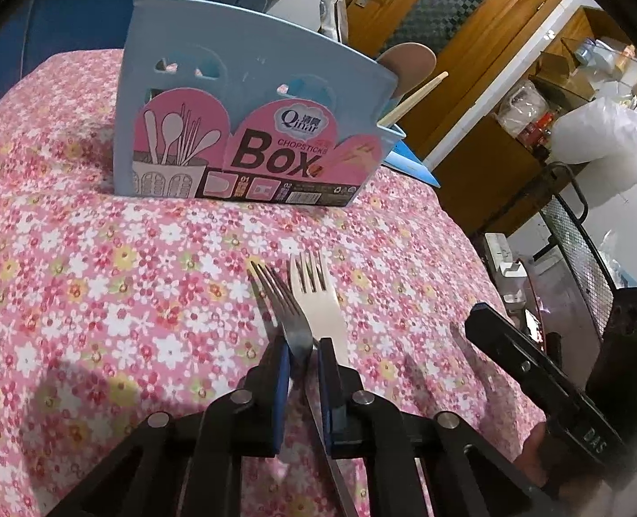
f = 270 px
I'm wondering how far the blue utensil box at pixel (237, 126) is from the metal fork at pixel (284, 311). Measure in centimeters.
9.6 cm
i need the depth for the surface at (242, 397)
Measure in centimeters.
7.3 cm
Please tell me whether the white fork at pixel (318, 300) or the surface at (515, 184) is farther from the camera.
the surface at (515, 184)
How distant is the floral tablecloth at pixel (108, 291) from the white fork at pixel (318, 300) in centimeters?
10.4 cm
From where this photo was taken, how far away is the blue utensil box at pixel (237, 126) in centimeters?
12.4 cm
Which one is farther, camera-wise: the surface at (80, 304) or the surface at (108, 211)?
the surface at (108, 211)
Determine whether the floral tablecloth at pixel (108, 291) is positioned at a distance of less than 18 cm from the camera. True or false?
true
